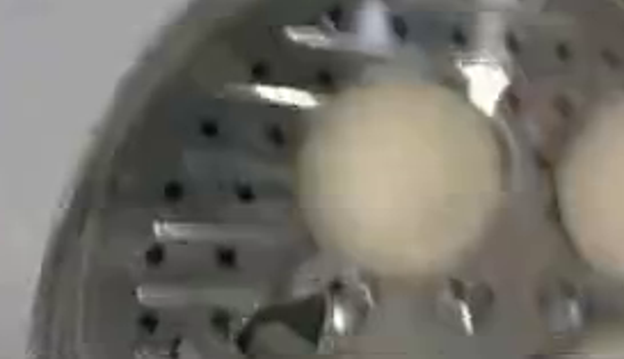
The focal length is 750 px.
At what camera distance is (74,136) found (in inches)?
15.96

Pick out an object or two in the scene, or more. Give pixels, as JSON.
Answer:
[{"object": "buns", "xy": [398, 170]}]

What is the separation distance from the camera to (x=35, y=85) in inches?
15.76

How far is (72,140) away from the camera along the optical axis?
15.96 inches

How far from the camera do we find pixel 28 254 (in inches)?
16.01

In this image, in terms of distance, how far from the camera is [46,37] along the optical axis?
1.309ft
